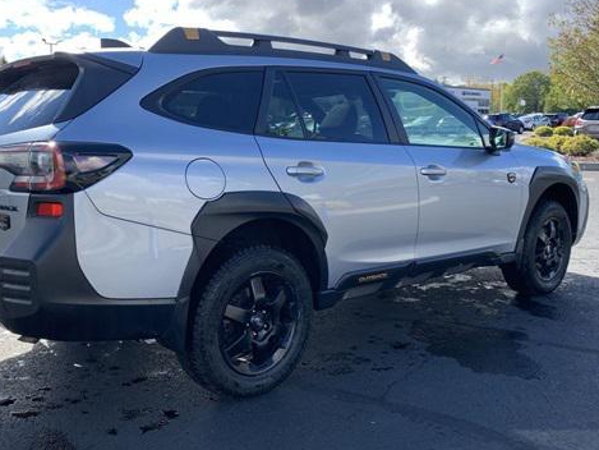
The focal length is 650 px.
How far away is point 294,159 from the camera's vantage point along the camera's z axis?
11.6 feet

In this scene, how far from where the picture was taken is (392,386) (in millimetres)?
3757

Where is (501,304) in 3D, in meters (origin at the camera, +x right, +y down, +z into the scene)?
(1.65, 0.65, 5.43)

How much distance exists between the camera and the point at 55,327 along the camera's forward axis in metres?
2.86

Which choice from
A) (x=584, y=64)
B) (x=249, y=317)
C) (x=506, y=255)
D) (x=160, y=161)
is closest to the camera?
(x=160, y=161)

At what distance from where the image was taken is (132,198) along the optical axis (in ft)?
9.50

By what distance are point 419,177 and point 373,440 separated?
5.79 ft

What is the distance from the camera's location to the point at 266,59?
3.74 meters

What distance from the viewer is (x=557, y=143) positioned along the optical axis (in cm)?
2065

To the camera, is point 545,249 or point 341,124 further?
point 545,249

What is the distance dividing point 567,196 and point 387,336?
2.34m

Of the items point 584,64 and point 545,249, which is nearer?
point 545,249

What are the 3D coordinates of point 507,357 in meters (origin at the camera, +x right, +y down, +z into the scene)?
(1.33, 0.84, 4.25)

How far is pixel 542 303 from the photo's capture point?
18.1 feet

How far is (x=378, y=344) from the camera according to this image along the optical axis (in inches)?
175

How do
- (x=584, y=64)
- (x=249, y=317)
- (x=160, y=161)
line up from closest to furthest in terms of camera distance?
(x=160, y=161) → (x=249, y=317) → (x=584, y=64)

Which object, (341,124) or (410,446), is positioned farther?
(341,124)

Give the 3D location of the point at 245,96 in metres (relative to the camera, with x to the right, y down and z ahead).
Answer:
(-0.30, -0.71, 3.56)

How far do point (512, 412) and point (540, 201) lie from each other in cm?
256

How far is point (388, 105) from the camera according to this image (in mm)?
4285

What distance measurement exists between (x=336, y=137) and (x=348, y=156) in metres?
0.15

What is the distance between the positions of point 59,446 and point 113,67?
1.83 metres

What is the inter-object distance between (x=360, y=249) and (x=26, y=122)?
79.3 inches
